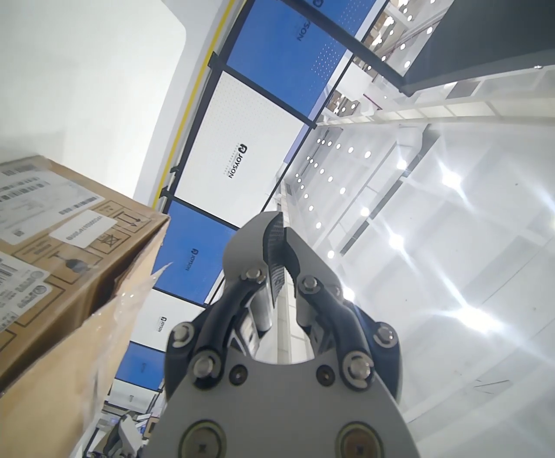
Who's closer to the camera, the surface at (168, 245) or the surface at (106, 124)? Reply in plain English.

In the comparison between the surface at (168, 245) and the surface at (106, 124), the closer to the camera is the surface at (106, 124).

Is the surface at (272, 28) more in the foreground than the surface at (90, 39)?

no

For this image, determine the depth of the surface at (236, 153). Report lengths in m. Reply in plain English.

The range from the camera to the surface at (236, 153) is 2.25 meters.

